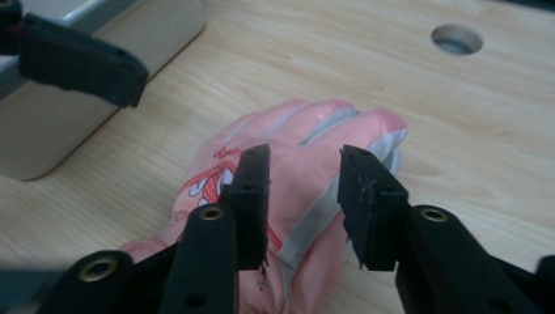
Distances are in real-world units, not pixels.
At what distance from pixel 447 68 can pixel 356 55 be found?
87 millimetres

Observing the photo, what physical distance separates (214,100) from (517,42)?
31.0 cm

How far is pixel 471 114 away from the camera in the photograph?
24.4 centimetres

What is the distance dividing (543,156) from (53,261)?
14.77 inches

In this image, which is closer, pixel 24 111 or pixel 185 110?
pixel 24 111

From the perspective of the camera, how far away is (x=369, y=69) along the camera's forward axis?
279mm

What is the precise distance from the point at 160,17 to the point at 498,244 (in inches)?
12.80

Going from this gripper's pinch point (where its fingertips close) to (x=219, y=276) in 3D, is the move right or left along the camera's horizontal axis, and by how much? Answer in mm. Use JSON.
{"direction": "left", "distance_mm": 19}

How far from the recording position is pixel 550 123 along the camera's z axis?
0.23 m

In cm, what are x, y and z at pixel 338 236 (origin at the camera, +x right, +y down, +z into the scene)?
(2.4, 3.1, 11.1)

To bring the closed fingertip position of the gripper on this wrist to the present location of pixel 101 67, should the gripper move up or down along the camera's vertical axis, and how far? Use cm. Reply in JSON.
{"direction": "up", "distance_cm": 4.2}

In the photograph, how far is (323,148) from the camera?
11.5 cm

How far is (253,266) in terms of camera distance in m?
0.08

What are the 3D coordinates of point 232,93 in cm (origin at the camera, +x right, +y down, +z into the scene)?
(-4.3, -6.1, 27.3)

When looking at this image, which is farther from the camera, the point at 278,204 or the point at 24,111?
the point at 24,111

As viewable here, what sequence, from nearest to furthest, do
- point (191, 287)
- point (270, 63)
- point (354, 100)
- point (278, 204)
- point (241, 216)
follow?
point (191, 287)
point (241, 216)
point (278, 204)
point (354, 100)
point (270, 63)

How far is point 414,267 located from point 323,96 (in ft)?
0.70

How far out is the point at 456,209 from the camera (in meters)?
0.20

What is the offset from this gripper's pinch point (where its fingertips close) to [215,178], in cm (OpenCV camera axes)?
(-3.7, 0.4, 2.0)

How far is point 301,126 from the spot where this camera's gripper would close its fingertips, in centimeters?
3.5

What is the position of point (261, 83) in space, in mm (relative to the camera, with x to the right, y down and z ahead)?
(-15, -72, 278)

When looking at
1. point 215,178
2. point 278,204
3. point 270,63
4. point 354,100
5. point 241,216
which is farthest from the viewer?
point 270,63

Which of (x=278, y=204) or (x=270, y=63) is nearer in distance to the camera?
(x=278, y=204)

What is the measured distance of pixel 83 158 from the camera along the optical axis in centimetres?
24.4

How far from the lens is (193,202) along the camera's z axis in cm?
13.6

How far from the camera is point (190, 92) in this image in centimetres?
27.7

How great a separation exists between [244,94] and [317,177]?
0.19 meters
